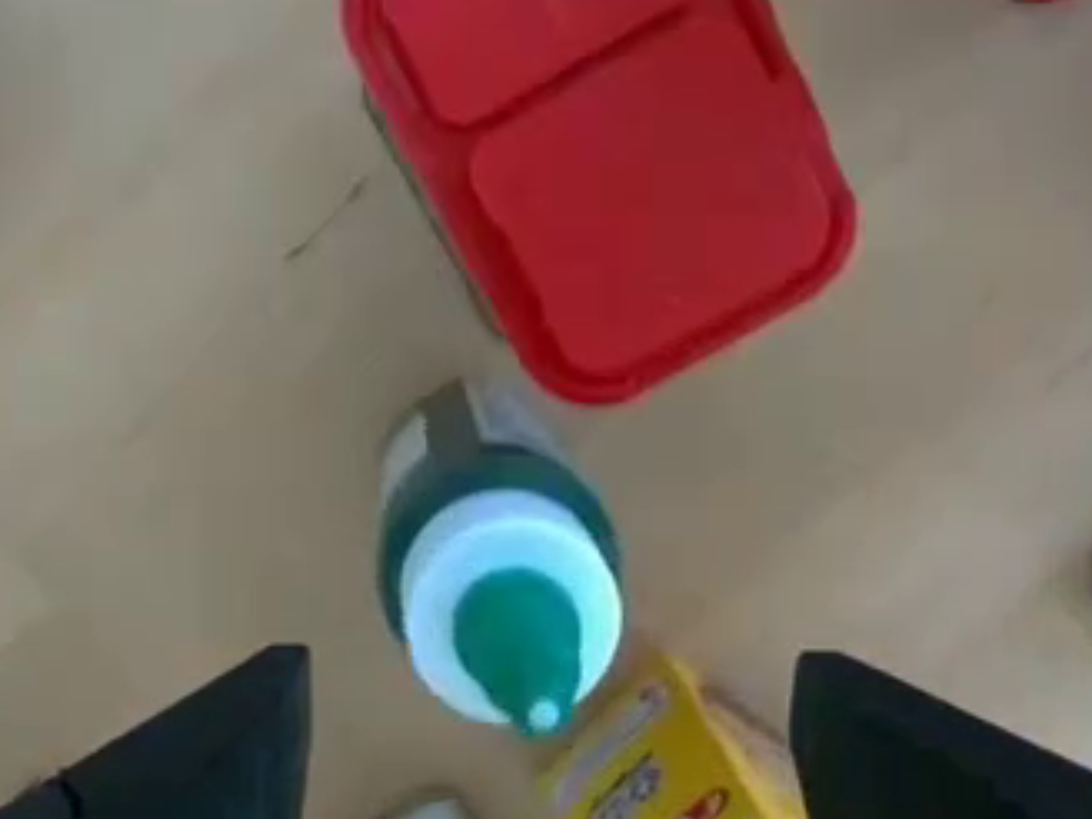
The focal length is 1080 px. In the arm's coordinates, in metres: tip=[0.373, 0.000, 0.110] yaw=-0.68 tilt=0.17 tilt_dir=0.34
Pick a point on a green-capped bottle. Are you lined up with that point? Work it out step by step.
Green-capped bottle: pixel (507, 590)
Where the gripper would land: (529, 651)
Gap right in the picture ~ -0.002 m
Gap up in the picture ~ 0.005 m
Picture right, in the arm's axes = (cos(yaw), sin(yaw)) = (cos(-0.68), sin(-0.68)) = (0.778, -0.629)
Picture up, in the arm's axes = (-sin(yaw), cos(yaw)) = (0.629, 0.778)
Move = gap right * picture right + gap up * picture up = -0.002 * (0.778, -0.629) + 0.005 * (0.629, 0.778) = (0.002, 0.005) m
New position = tip + move = (0.373, 0.000) + (0.002, 0.005) = (0.375, 0.005) m
Length of the move = sqrt(0.002**2 + 0.005**2) = 0.005 m
Lined up (within 0.02 m)? 0.005 < 0.02, so yes
